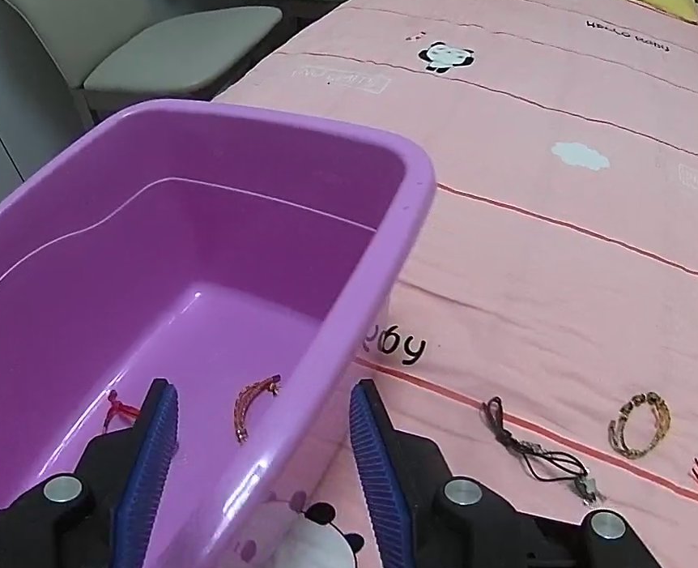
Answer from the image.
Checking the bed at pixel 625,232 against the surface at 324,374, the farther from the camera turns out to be the bed at pixel 625,232.
